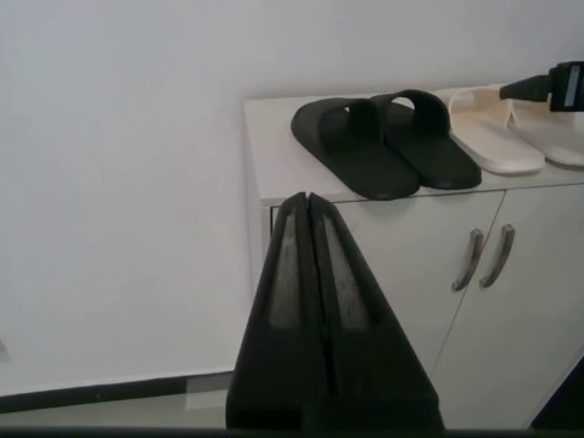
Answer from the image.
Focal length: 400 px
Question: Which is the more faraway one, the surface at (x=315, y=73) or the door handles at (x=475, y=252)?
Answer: surface at (x=315, y=73)

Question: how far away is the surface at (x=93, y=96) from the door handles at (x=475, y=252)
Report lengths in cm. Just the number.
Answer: 50.8

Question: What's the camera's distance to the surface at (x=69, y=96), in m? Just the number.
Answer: 0.511

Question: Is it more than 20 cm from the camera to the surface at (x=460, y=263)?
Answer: Yes.

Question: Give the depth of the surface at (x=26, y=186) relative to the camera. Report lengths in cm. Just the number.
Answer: 56.6

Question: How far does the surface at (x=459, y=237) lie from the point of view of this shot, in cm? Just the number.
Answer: 41.1

